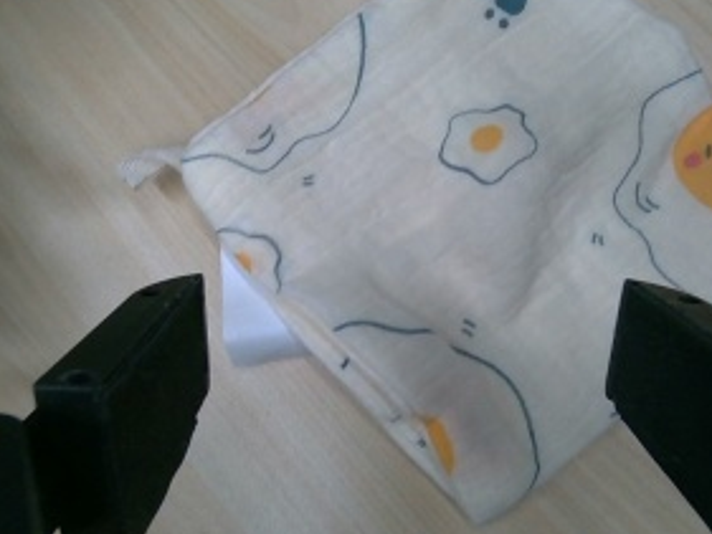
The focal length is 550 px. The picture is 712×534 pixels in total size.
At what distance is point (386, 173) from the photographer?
0.173 m

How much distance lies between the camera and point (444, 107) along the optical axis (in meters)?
0.172

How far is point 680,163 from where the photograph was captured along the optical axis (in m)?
0.165

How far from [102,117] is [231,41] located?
0.056m

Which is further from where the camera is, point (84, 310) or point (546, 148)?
point (84, 310)

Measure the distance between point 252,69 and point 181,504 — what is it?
15.5 centimetres

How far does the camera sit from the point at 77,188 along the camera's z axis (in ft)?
0.664

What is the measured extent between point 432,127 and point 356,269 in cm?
5.0

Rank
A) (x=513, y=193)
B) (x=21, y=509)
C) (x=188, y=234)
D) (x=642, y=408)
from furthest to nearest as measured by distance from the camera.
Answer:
1. (x=188, y=234)
2. (x=513, y=193)
3. (x=642, y=408)
4. (x=21, y=509)

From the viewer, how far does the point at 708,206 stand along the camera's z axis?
163 millimetres

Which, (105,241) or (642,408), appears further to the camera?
(105,241)

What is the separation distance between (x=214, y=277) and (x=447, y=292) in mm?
81

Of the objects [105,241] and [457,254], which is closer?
[457,254]

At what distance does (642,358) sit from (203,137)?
0.457ft

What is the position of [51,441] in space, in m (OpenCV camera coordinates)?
(-0.036, 0.021, 0.065)

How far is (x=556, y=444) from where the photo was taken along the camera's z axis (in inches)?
6.31

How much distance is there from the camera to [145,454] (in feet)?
0.242

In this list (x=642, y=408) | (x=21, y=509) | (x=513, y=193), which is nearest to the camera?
(x=21, y=509)

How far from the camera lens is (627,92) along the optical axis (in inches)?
6.56

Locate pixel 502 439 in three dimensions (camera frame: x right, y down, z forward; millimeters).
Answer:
(42, 50, 158)

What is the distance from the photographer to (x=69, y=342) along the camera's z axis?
0.198m

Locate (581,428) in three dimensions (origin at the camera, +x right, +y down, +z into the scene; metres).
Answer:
(0.066, 0.047, 0.161)

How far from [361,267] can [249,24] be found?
102 mm
